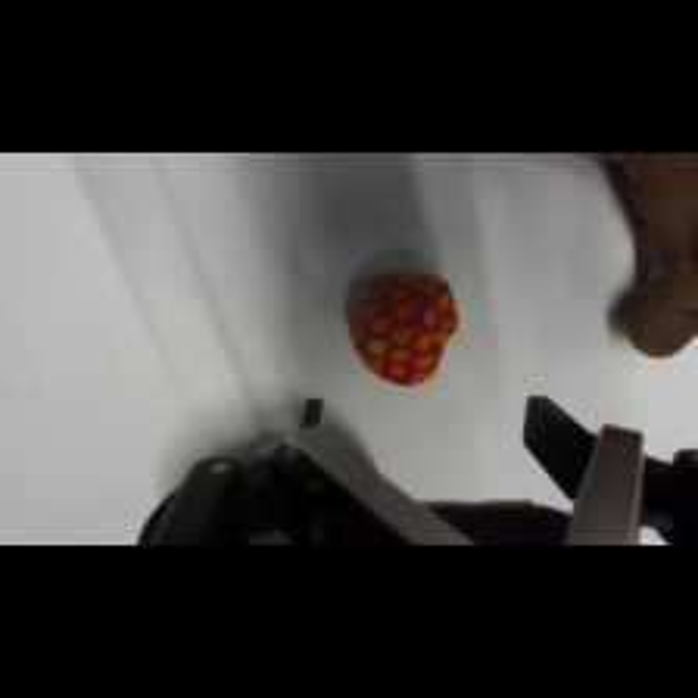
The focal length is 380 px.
Is the point at (169, 322) less than 40 centimeters from the camera? -> yes
Which of the point at (141, 400) and the spot located at (662, 250) is at the greater distance from the camera? -> the point at (141, 400)
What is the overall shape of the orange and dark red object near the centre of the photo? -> It is roughly round, with a slightly uneven outline.
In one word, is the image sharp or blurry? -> Blurry
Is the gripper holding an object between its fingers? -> No, it is not.
How far away does the point at (615, 403) sit from the point where this was shot? -> 29.5 centimeters
Check whether the spot located at (403, 328) lies at a greater depth than the point at (278, 253). -> no
